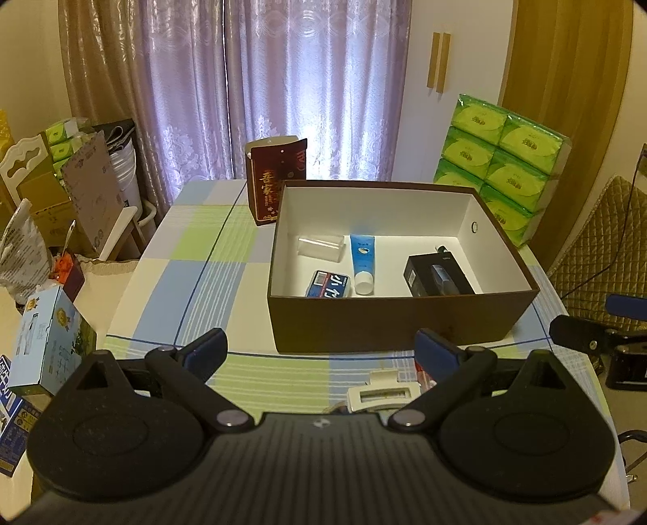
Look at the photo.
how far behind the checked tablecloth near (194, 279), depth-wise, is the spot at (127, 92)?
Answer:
Around 66.8 centimeters, I think.
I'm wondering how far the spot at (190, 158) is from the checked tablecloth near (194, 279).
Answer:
The distance is about 127.7 centimeters.
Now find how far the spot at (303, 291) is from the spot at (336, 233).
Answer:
Around 14.6 centimeters.
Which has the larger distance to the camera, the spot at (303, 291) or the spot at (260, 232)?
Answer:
The spot at (260, 232) is the farther one.
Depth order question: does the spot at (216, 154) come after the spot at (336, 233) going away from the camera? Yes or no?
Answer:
yes
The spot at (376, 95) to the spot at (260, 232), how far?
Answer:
Approximately 106.9 centimeters.
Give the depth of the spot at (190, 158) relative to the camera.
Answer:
About 148.6 centimeters from the camera.
